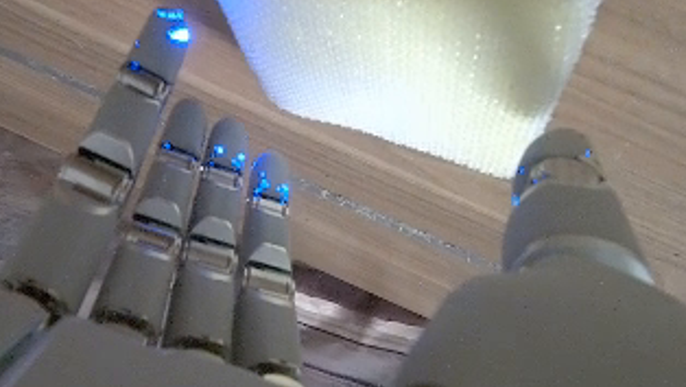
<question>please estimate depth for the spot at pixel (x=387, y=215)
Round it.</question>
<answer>34 cm.</answer>
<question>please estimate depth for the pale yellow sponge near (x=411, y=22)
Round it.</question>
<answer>14 cm.</answer>
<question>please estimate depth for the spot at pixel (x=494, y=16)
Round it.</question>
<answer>13 cm.</answer>
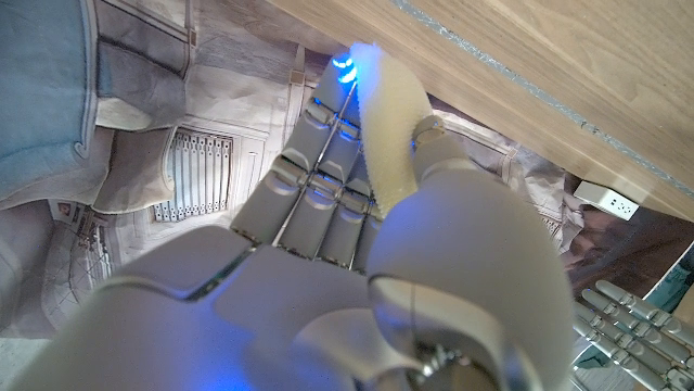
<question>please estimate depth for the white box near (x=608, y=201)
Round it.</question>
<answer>65 cm.</answer>
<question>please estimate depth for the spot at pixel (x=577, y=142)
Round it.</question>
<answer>41 cm.</answer>
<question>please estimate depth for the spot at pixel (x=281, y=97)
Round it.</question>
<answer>46 cm.</answer>
